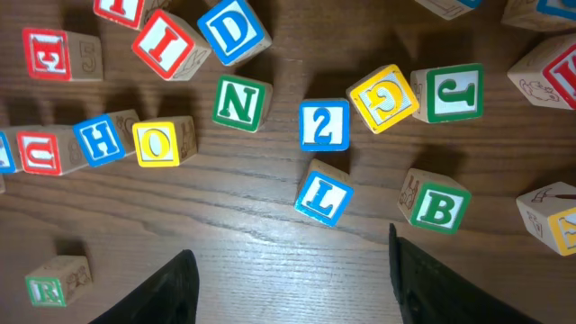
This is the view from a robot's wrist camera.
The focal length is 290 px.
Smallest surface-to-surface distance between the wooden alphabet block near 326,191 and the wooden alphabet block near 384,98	3.5 cm
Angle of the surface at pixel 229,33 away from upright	89°
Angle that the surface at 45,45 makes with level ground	1°
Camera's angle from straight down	17°
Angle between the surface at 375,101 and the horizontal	0°
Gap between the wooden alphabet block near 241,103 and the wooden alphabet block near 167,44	2.1 cm
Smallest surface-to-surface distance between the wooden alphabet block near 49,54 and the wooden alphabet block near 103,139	2.6 cm
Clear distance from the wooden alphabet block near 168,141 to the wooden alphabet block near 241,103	2.6 cm
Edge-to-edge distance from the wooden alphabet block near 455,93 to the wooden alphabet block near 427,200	3.5 cm
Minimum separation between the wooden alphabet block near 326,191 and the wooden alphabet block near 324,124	1.2 cm
